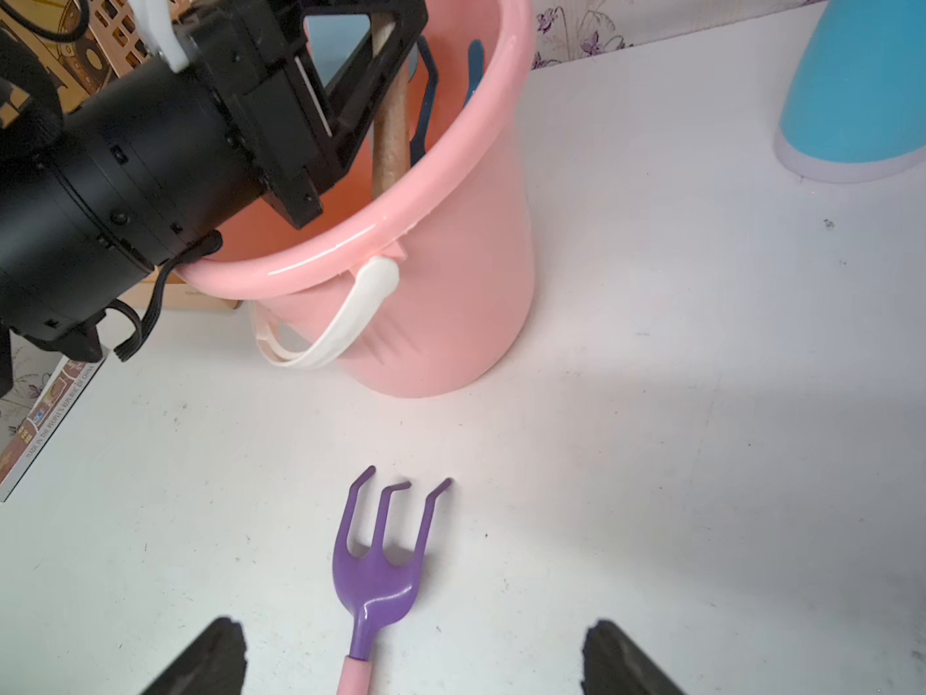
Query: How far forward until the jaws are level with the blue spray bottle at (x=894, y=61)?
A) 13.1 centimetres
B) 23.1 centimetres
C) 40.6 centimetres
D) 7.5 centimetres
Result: B) 23.1 centimetres
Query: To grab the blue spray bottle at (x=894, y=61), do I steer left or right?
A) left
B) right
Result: B) right
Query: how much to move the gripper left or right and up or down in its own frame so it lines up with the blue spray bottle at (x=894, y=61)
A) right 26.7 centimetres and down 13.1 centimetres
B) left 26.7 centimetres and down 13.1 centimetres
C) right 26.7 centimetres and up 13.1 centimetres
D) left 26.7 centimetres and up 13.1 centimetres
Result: C) right 26.7 centimetres and up 13.1 centimetres
